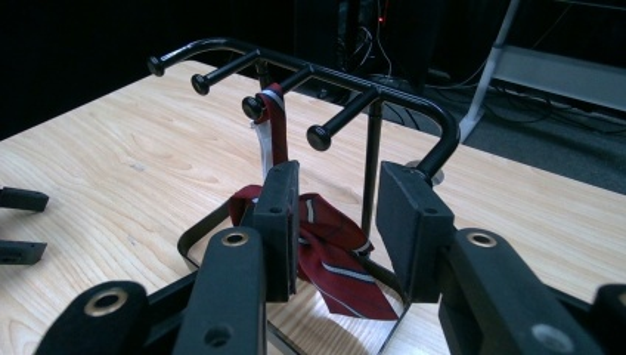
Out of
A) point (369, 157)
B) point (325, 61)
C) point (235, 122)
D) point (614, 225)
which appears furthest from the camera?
point (325, 61)

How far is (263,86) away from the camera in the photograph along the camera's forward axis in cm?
22.8

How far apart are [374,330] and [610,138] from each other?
6.073 ft

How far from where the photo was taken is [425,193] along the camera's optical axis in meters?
0.082

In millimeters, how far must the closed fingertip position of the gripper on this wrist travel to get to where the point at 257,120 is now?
89

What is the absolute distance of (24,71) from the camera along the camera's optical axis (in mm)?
818

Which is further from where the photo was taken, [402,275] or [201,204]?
[201,204]

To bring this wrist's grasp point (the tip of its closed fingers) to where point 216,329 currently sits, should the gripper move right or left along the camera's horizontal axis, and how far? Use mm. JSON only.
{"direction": "left", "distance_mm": 23}

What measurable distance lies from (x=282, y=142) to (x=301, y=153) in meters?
0.250

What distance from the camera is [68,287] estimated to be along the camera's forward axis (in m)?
0.298

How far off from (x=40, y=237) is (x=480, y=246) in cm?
43.2

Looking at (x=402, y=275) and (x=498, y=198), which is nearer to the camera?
(x=402, y=275)

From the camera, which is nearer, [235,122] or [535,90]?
[235,122]

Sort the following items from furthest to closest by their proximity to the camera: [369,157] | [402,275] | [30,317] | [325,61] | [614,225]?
[325,61]
[614,225]
[30,317]
[369,157]
[402,275]

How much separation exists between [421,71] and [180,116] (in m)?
1.287

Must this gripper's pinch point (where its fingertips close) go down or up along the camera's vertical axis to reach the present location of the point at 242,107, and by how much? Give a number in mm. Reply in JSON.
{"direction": "up", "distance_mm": 43}

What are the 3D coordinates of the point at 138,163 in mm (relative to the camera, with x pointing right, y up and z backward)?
(-235, 19, -432)

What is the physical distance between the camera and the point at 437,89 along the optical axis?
6.116 feet

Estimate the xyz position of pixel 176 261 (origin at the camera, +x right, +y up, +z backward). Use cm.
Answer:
(-13.4, -8.3, -31.6)

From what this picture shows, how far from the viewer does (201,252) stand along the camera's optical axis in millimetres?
310

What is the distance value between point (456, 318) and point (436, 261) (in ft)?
0.043

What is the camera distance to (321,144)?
143 millimetres

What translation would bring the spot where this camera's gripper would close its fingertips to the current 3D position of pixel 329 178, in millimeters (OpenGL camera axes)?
(13, 5, -286)

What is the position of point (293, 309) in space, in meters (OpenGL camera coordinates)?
(-0.016, -0.110, -0.266)

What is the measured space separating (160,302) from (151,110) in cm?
54.5

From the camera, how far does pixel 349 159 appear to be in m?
0.425

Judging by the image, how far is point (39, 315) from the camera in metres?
0.279
